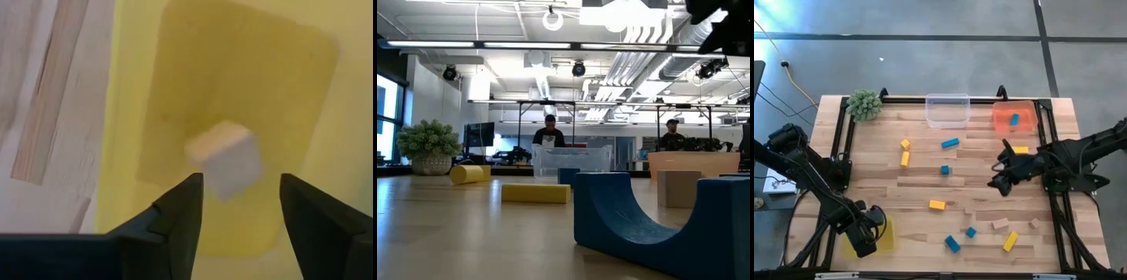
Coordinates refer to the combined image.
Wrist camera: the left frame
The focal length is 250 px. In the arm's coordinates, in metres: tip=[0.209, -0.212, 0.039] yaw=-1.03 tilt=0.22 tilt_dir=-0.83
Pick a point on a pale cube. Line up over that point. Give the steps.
Pale cube: at (226, 158)
Where the gripper would land: (234, 167)
Offset right in the picture ~ -0.004 m
Offset up in the picture ~ 0.005 m
Picture right, in the arm's axes = (cos(yaw), sin(yaw)) = (cos(-1.03), sin(-1.03)) = (0.515, -0.857)
Picture up, in the arm's axes = (-sin(yaw), cos(yaw)) = (0.857, 0.515)
Move = offset right * picture right + offset up * picture up = -0.004 * (0.515, -0.857) + 0.005 * (0.857, 0.515) = (0.002, 0.006) m
New position = tip + move = (0.209, -0.212) + (0.002, 0.006) = (0.211, -0.206) m
Length of the move = sqrt(0.002**2 + 0.006**2) = 0.006 m
Already lined up (within 0.02 m)? 0.006 < 0.02, so yes
